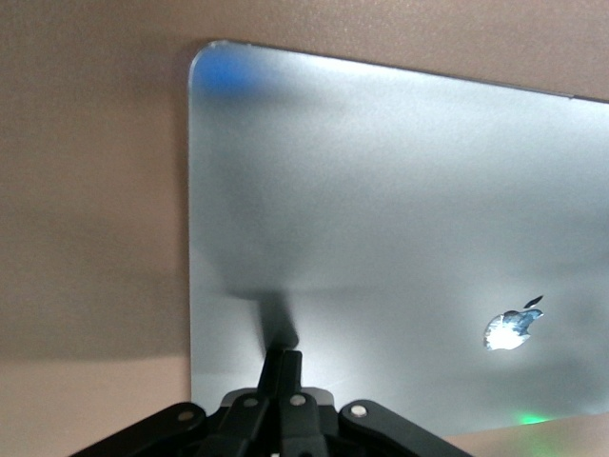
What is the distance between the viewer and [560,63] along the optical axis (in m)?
0.123

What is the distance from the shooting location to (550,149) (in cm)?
13.8

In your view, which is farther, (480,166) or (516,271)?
(516,271)

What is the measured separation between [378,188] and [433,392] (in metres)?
0.145

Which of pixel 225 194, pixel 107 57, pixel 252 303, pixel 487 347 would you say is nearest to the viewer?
pixel 107 57

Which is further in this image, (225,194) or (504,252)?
(504,252)

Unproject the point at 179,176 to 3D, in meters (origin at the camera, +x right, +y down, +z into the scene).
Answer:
(-0.041, -0.018, 0.117)

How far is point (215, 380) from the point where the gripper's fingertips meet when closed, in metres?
0.033

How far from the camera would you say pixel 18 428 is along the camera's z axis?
16.5 centimetres

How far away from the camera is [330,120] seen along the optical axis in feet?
0.374

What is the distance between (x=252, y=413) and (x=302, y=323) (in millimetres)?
54

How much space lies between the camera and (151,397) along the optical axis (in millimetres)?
173

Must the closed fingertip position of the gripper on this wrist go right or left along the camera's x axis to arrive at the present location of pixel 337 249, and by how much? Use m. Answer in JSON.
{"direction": "right", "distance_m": 0.022}

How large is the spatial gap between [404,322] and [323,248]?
6.4 cm

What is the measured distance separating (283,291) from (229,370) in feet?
0.166

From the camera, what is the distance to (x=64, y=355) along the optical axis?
14.8 cm

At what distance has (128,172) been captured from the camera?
0.113m

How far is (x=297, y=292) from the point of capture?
15.0 centimetres

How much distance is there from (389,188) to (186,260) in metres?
0.078

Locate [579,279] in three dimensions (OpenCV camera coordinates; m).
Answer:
(0.137, 0.024, 0.185)

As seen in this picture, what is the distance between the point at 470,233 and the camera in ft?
0.500

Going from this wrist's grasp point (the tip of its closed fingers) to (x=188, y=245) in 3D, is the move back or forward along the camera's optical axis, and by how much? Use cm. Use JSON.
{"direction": "back", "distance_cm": 3.3}

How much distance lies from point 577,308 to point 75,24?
0.817 ft

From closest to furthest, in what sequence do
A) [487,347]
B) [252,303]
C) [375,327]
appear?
[252,303] → [375,327] → [487,347]

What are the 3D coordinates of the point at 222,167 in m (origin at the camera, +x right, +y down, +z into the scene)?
(-0.027, -0.020, 0.115)

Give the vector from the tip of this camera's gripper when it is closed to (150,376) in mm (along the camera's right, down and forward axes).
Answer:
(-60, 2, 0)
